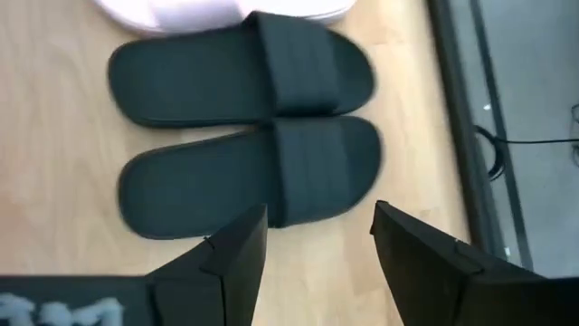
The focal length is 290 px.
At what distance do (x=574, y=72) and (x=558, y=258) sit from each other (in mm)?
998

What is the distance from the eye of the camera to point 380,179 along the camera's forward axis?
316mm

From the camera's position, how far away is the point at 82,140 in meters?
0.245

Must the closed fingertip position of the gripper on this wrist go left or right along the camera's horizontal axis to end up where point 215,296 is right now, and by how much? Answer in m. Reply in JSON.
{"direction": "left", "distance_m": 0.025}

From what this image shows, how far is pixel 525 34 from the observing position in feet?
4.925

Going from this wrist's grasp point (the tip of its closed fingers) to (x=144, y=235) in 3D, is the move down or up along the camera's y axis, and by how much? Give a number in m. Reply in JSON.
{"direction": "down", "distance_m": 0.037}

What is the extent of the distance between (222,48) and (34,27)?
0.508 feet

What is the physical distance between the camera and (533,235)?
1.415m

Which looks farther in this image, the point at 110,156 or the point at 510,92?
the point at 510,92

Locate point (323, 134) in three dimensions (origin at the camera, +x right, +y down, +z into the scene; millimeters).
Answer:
(28, -27, 249)

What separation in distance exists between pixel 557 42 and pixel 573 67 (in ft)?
0.535

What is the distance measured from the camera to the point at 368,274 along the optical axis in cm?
30.6

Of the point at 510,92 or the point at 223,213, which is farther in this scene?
the point at 510,92

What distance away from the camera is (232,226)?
83 millimetres

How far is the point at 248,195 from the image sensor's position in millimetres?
250

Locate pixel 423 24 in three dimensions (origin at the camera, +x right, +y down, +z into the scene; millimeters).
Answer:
(158, -168, 343)

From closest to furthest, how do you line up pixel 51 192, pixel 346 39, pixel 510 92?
pixel 51 192 < pixel 346 39 < pixel 510 92

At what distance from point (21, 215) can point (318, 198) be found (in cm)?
24.1

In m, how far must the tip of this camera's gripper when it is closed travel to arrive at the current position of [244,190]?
0.149

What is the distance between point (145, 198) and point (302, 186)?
126 millimetres

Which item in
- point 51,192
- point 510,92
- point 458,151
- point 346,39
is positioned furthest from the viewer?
point 510,92

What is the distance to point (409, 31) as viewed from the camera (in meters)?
0.336

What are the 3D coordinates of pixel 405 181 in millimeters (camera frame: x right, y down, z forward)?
(128, 17, 324)

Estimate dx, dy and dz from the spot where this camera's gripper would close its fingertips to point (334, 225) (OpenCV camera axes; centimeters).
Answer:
(3.4, 4.3, 19.0)

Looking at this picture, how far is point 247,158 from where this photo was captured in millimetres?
251

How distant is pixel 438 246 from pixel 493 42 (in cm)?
180.2
